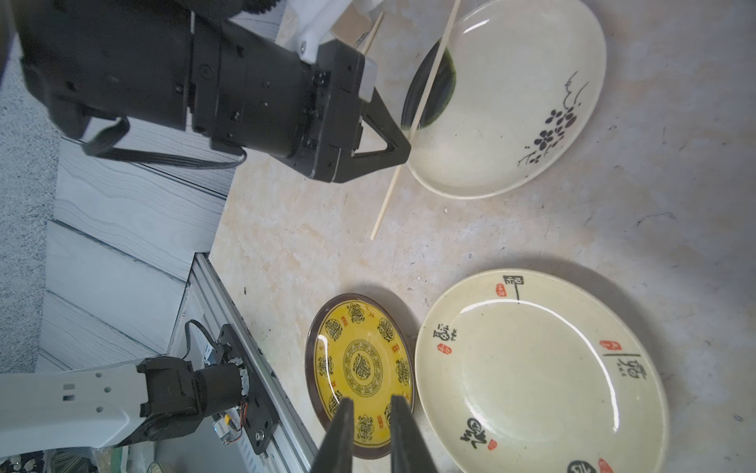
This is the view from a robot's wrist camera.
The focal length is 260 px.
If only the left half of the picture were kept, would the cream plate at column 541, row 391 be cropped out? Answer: yes
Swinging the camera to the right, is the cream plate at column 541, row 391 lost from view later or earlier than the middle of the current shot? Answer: later
